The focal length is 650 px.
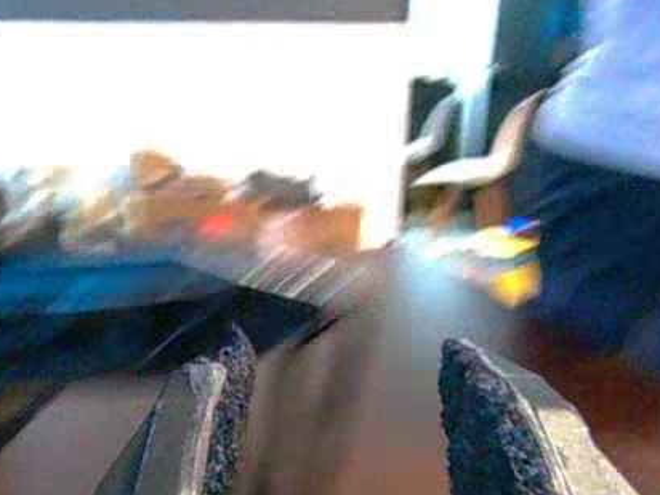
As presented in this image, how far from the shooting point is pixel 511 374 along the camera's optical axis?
9.5cm

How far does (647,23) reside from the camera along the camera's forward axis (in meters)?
0.645

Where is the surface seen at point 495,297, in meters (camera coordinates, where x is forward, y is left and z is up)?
(0.805, -0.201, -0.061)

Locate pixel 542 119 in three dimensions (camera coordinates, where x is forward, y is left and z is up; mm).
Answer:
(753, -236, 142)

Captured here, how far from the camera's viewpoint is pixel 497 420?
0.085m

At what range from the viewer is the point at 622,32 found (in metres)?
0.663

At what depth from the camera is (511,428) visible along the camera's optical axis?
0.084 metres

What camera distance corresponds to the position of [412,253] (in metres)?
0.943

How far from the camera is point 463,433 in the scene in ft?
0.322

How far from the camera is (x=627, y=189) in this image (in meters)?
0.690

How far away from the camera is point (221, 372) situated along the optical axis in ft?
0.303

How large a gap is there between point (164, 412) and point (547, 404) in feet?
0.166

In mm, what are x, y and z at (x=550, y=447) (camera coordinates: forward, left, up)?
(79, -26, -24)
